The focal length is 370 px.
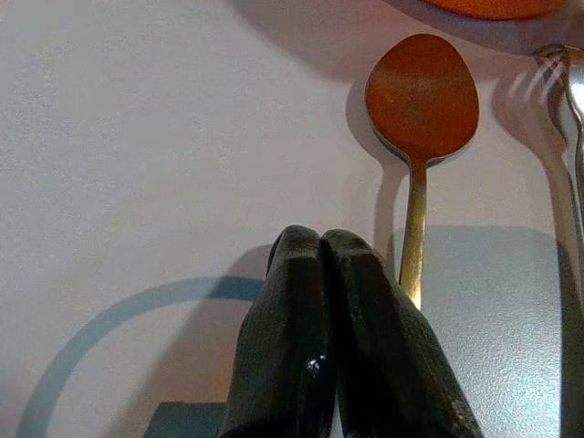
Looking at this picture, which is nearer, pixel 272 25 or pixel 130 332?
pixel 130 332

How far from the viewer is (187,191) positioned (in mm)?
115

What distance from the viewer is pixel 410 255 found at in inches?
4.25

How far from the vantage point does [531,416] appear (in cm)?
9.3

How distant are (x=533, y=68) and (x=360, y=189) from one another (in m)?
0.10

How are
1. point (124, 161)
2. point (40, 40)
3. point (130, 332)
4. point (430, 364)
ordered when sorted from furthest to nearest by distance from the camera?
point (40, 40) → point (124, 161) → point (130, 332) → point (430, 364)

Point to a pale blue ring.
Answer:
(110, 315)

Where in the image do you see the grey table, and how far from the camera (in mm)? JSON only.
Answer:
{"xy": [138, 137], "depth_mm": 123}

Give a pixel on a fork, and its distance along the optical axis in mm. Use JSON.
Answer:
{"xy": [568, 82], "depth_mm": 141}

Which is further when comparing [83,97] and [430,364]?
[83,97]

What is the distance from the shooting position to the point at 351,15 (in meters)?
0.16

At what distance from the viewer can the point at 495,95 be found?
14.0 cm

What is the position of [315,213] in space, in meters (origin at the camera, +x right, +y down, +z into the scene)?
(0.007, -0.001, 0.113)

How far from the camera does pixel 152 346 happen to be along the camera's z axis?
9.7cm

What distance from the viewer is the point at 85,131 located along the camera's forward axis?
123 millimetres

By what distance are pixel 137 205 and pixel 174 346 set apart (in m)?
0.04

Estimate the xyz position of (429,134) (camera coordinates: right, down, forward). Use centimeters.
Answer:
(4.7, -2.8, 12.7)

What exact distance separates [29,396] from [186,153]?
3.02 inches

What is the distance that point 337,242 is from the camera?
9.0cm

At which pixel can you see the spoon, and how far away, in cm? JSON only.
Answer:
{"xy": [422, 109], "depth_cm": 13.1}
